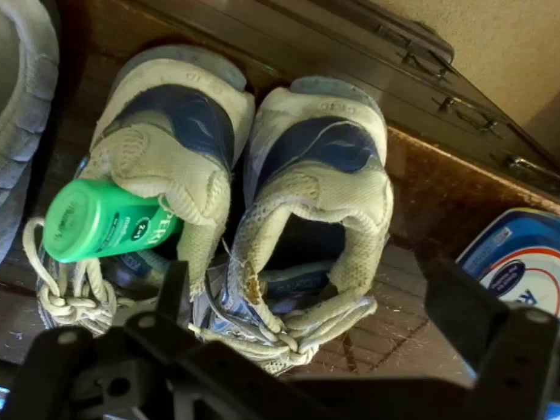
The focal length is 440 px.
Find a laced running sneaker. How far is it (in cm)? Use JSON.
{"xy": [290, 300], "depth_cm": 28.9}
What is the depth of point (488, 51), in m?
1.003
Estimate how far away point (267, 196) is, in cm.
23.4
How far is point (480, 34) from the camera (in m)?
0.983
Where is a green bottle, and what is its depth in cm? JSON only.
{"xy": [104, 223], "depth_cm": 19.3}
